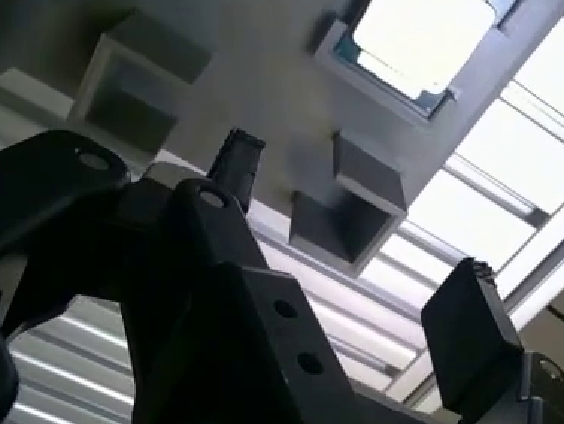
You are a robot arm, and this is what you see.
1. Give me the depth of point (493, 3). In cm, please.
21 cm or so.
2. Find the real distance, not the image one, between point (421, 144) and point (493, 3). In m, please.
Just about 0.06 m.
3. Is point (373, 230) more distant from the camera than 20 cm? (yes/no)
Yes
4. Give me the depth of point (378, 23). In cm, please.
Looks like 22 cm.
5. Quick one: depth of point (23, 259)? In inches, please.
3 in or so.
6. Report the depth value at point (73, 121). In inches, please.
About 9 in.
